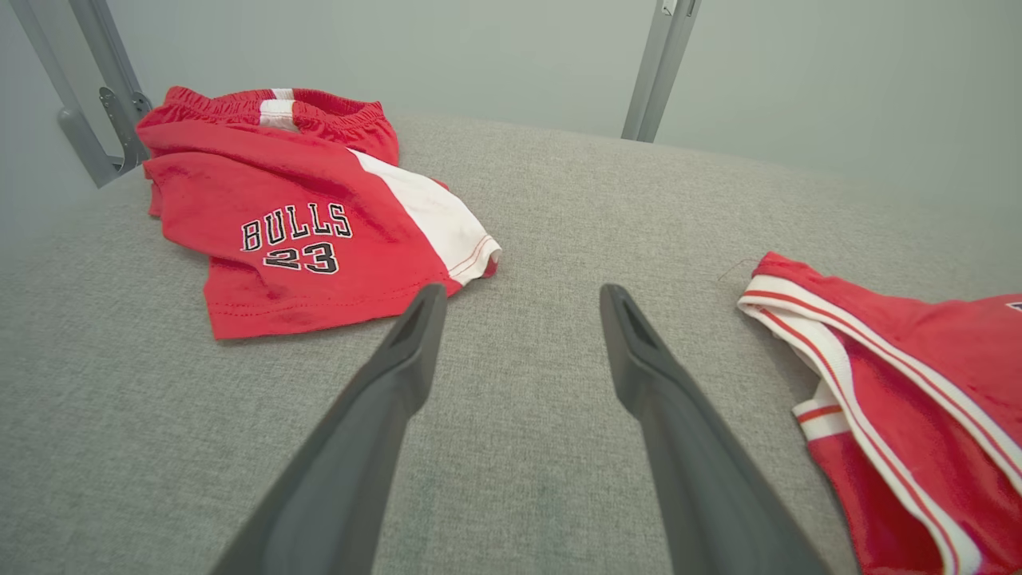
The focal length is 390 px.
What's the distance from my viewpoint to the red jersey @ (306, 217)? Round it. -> 9 inches
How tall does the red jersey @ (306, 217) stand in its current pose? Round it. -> 1 inch
